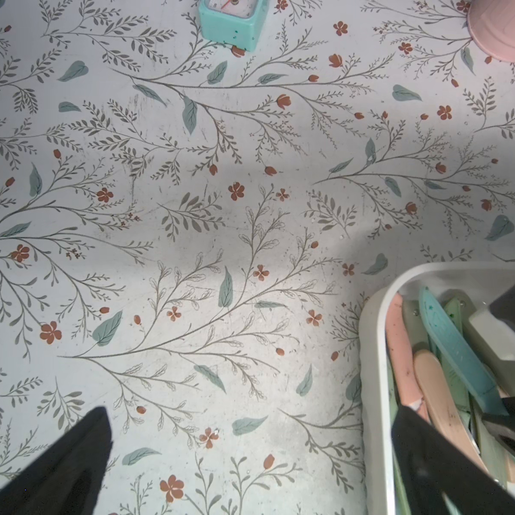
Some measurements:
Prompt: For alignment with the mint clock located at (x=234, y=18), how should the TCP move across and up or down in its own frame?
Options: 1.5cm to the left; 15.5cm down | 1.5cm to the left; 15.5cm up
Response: 1.5cm to the left; 15.5cm up

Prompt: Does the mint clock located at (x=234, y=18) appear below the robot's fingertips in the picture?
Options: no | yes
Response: no

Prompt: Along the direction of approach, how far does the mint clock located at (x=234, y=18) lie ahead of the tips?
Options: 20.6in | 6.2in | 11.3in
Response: 11.3in

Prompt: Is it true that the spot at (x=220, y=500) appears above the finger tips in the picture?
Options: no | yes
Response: no

